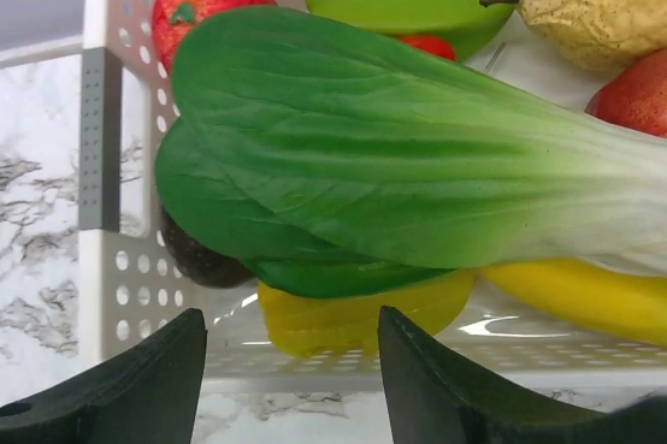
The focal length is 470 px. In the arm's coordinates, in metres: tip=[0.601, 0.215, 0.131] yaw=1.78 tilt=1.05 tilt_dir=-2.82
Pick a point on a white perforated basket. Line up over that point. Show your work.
White perforated basket: pixel (131, 290)
Spot straight below the gripper: (321, 323)
Gap right in the image ≈ -0.082 m
Gap up in the image ≈ 0.015 m
Image right, in the arm's axes = (cos(yaw), sin(yaw)) = (cos(1.78), sin(1.78)) = (-0.208, 0.978)
Image up, in the arm's axes = (-sin(yaw), cos(yaw)) = (-0.978, -0.208)
Move = gap right × image right + gap up × image up = -0.082 × (-0.208, 0.978) + 0.015 × (-0.978, -0.208) = (0.002, -0.083) m
Target = tip + move = (0.601, 0.215) + (0.002, -0.083) = (0.603, 0.132) m
Distance to move = √(0.002² + (-0.083)²) = 0.083 m
Lined up already (within 0.02 m)? 0.083 ≥ 0.02, so no
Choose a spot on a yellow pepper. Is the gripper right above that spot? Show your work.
Yellow pepper: pixel (342, 318)
Spot straight below the gripper: (321, 323)
Gap right in the image ≈ 0.009 m
Gap up in the image ≈ 0.002 m
Image right, in the arm's axes = (cos(yaw), sin(yaw)) = (cos(1.78), sin(1.78)) = (-0.208, 0.978)
Image up, in the arm's axes = (-sin(yaw), cos(yaw)) = (-0.978, -0.208)
Move = gap right × image right + gap up × image up = 0.009 × (-0.208, 0.978) + 0.002 × (-0.978, -0.208) = (-0.004, 0.008) m
Target = tip + move = (0.601, 0.215) + (-0.004, 0.008) = (0.597, 0.223) m
Distance to move = √((-0.004)² + 0.008²) = 0.009 m
Lined up (within 0.02 m)? 0.009 < 0.02, so yes
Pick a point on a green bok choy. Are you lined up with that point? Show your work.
Green bok choy: pixel (402, 169)
Spot straight below the gripper: (321, 323)
Gap right in the image ≈ 0.036 m
Gap up in the image ≈ 0.045 m
Image right, in the arm's axes = (cos(yaw), sin(yaw)) = (cos(1.78), sin(1.78)) = (-0.208, 0.978)
Image up, in the arm's axes = (-sin(yaw), cos(yaw)) = (-0.978, -0.208)
Move = gap right × image right + gap up × image up = 0.036 × (-0.208, 0.978) + 0.045 × (-0.978, -0.208) = (-0.051, 0.026) m
Target = tip + move = (0.601, 0.215) + (-0.051, 0.026) = (0.550, 0.241) m
Distance to move = √((-0.051)² + 0.026²) = 0.057 m
Lined up (within 0.02 m)? 0.057 ≥ 0.02, so no
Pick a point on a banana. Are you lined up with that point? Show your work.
Banana: pixel (595, 300)
Spot straight below the gripper: (321, 323)
Gap right in the image ≈ 0.101 m
Gap up in the image ≈ 0.005 m
Image right, in the arm's axes = (cos(yaw), sin(yaw)) = (cos(1.78), sin(1.78)) = (-0.208, 0.978)
Image up, in the arm's axes = (-sin(yaw), cos(yaw)) = (-0.978, -0.208)
Move = gap right × image right + gap up × image up = 0.101 × (-0.208, 0.978) + 0.005 × (-0.978, -0.208) = (-0.026, 0.098) m
Target = tip + move = (0.601, 0.215) + (-0.026, 0.098) = (0.575, 0.313) m
Distance to move = √((-0.026)² + 0.098²) = 0.101 m
Lined up (within 0.02 m)? 0.101 ≥ 0.02, so no
